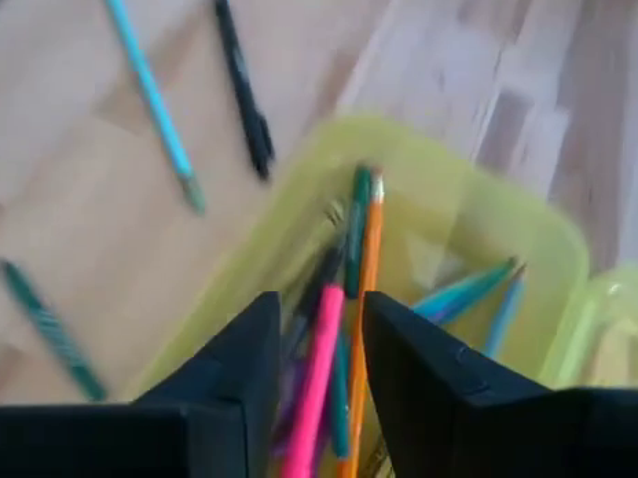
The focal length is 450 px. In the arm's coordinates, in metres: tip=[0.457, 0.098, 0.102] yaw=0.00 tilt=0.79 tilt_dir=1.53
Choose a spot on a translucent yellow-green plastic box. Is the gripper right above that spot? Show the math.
Translucent yellow-green plastic box: at (608, 331)
Going straight down, the gripper lands at: (294, 365)
Error right in the picture ≈ 0.161 m
Error up in the picture ≈ 0.019 m
Picture right, in the arm's axes = (cos(yaw), sin(yaw)) = (cos(0.00), sin(0.00)) = (1.000, 0.000)
Picture up, in the arm's axes = (-sin(yaw), cos(yaw)) = (0.000, 1.000)
Move = error right × picture right + error up × picture up = 0.161 × (1.000, 0.000) + 0.019 × (0.000, 1.000) = (0.161, 0.019) m
Goal = tip + move = (0.457, 0.098) + (0.161, 0.019) = (0.618, 0.117) m
Distance to move = √(0.161² + 0.019²) = 0.162 m
Lined up (within 0.02 m)? 0.162 ≥ 0.02, so no
